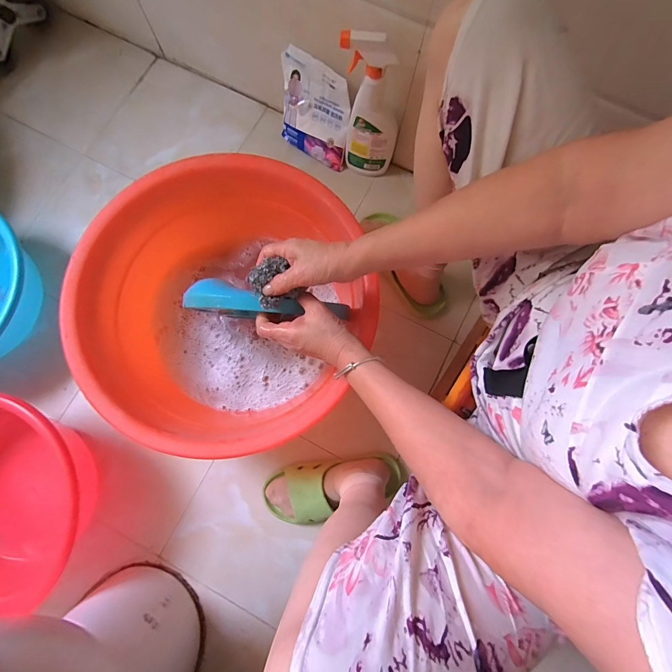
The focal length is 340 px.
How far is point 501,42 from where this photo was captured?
11.08 inches

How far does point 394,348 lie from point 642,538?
0.507 meters

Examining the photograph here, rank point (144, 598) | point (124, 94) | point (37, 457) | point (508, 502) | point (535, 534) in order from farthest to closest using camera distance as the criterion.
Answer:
1. point (124, 94)
2. point (37, 457)
3. point (144, 598)
4. point (508, 502)
5. point (535, 534)

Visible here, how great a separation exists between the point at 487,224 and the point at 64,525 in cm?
88.8

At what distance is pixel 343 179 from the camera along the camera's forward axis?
745 millimetres

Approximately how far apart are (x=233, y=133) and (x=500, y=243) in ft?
2.180

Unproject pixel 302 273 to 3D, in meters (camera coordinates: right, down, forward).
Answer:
(-0.037, -0.071, 0.383)

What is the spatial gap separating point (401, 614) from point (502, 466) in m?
0.140

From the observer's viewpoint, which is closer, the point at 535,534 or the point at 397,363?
the point at 535,534

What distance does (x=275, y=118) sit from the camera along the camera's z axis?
77.2cm

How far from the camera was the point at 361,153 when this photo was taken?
68.2 cm

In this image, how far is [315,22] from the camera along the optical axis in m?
0.547

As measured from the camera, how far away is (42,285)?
71.1 cm

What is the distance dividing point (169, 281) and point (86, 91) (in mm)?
561

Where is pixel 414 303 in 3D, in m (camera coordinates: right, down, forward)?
(0.155, -0.064, 0.672)

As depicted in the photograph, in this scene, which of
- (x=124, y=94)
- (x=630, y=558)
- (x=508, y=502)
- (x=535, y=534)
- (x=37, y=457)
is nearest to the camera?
(x=630, y=558)

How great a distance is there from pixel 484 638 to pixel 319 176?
770mm

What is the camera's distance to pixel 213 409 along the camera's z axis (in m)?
0.595

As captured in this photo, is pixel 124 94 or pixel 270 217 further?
pixel 124 94

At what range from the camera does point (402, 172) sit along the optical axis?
0.753 m

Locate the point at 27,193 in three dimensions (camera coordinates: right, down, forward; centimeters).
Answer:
(-67.4, -31.2, 74.4)

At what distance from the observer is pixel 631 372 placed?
8.54 inches

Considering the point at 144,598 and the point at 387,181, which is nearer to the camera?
the point at 144,598
